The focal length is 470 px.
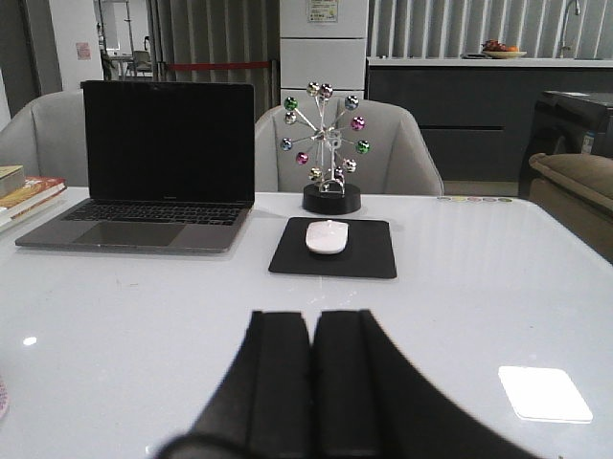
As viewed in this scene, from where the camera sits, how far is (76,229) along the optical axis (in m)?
0.703

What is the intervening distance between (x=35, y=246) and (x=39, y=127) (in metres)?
0.639

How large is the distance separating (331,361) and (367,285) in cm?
46.8

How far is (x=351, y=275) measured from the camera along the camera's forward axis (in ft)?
1.901

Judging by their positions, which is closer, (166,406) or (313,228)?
(166,406)

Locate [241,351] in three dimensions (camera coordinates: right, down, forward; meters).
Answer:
(-0.013, 0.028, 0.099)

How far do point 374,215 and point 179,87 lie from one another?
15.44 inches

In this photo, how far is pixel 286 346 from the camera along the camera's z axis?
0.329 ft

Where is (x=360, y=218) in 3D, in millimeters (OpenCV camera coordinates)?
(94, 0, 776)

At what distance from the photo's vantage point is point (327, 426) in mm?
82

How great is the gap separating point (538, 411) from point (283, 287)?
0.286 metres

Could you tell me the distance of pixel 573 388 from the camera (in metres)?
0.392

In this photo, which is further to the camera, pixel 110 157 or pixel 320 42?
pixel 320 42

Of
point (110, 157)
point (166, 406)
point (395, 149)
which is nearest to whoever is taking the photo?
point (166, 406)

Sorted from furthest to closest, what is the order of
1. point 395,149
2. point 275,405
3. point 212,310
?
point 395,149, point 212,310, point 275,405

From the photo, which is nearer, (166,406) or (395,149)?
(166,406)

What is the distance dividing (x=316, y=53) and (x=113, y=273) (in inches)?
106.25

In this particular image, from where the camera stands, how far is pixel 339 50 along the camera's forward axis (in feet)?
9.810

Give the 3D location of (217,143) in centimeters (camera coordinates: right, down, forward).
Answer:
(-14.7, -12.8, 81.2)

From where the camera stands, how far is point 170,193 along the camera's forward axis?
836mm

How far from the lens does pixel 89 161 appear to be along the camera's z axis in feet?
2.748

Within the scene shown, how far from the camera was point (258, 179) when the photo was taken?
0.965m

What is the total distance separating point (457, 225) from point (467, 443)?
706mm
